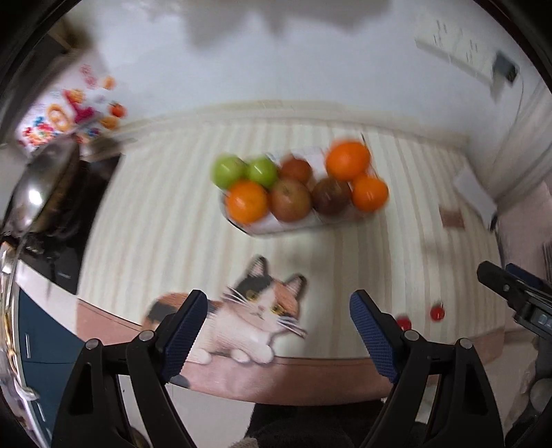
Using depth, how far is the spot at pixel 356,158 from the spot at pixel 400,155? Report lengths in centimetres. 19.1 cm or so.
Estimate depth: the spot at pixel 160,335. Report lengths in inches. It's about 2.8 in away.
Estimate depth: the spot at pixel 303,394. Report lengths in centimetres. The spot at pixel 303,394 sits about 23.9 cm away.
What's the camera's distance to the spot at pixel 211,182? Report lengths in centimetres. Somewhere near 39.0 cm.
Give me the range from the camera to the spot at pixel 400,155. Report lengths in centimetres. Approximately 39.7 cm.
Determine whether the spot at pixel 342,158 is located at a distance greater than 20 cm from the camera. yes
